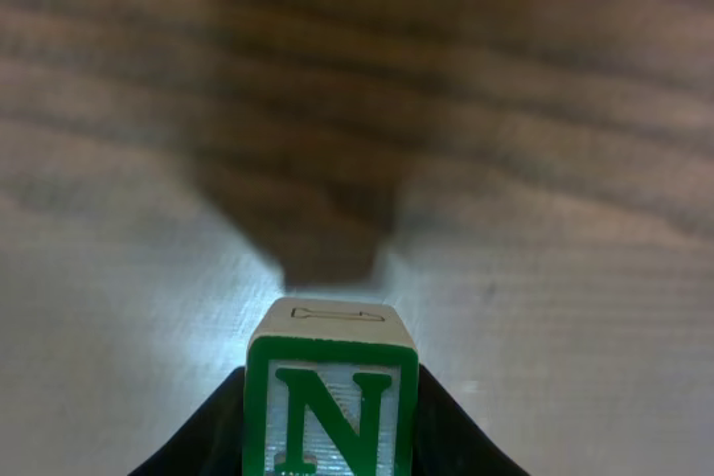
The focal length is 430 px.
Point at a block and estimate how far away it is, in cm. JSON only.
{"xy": [331, 385], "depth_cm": 7.3}
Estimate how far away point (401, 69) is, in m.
0.098
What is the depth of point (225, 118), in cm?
10.1
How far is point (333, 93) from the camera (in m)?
0.100
